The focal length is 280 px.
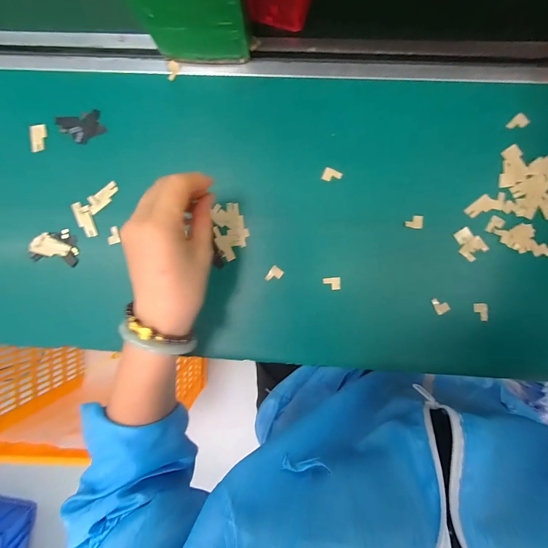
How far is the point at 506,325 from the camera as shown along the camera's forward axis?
31.3 cm

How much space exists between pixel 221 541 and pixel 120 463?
118mm

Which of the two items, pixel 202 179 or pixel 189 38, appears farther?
pixel 189 38

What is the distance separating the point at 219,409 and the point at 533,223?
103.1cm

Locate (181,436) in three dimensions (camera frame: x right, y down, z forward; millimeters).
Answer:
(-97, 170, 297)

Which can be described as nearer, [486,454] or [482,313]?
[486,454]

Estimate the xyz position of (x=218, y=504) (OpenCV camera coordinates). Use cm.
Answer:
(-4.1, 17.0, 20.9)

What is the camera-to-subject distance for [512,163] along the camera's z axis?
0.943 feet

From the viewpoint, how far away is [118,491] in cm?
24.8

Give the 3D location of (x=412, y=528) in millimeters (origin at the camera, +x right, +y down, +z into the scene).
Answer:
(94, 172, 191)

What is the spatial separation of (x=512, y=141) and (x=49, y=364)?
118.6 cm

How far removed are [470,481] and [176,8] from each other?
422mm

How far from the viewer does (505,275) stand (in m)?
0.302

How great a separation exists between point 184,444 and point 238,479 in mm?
101

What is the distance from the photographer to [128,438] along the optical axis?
0.815 ft

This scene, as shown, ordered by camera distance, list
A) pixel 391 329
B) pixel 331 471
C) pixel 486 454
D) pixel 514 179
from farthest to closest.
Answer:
pixel 391 329 > pixel 514 179 > pixel 331 471 > pixel 486 454

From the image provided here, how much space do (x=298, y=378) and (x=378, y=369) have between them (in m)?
0.122

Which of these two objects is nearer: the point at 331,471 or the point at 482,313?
the point at 331,471

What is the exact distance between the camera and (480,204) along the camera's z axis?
0.292m

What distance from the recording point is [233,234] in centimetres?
30.5

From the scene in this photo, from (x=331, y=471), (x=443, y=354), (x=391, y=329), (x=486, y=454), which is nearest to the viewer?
(x=486, y=454)

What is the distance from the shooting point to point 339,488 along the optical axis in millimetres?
233

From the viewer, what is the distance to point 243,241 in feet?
0.999
